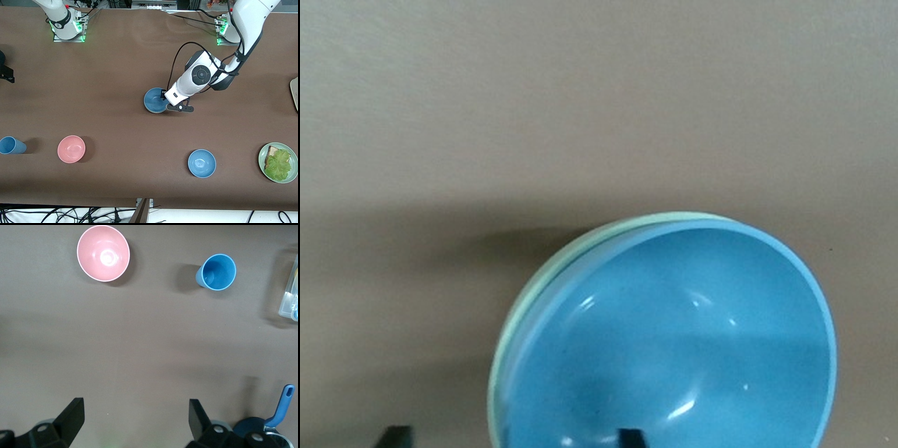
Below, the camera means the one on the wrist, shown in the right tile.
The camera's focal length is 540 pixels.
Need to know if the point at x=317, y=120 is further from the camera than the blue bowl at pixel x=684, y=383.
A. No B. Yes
A.

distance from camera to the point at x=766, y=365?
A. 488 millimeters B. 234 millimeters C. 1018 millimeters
B.

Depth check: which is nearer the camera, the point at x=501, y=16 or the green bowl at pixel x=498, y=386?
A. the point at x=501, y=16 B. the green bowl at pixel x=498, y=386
B.

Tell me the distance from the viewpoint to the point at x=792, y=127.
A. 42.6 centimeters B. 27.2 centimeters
B.

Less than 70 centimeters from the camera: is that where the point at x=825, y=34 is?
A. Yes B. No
A.

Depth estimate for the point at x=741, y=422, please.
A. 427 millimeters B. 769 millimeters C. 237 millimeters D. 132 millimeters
C.

